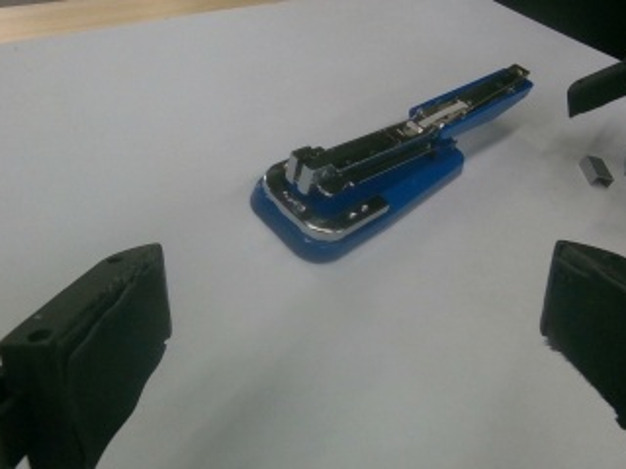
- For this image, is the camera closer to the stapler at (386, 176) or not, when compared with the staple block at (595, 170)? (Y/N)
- Y
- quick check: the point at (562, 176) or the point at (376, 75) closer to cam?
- The point at (562, 176)
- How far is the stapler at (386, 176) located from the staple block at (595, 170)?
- About 16.6 centimeters
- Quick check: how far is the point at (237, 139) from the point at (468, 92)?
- About 14.9 centimeters
